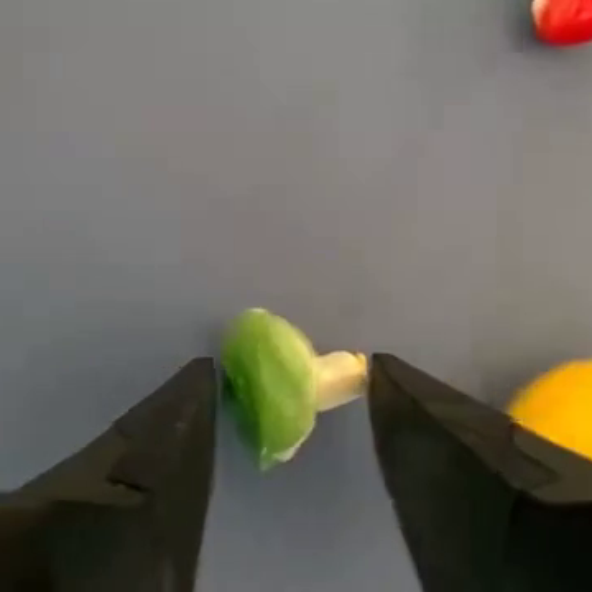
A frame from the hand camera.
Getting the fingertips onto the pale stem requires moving 11 millimetres to the right, 3 millimetres up and 3 millimetres back.
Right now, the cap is 11 millimetres from the gripper tips.
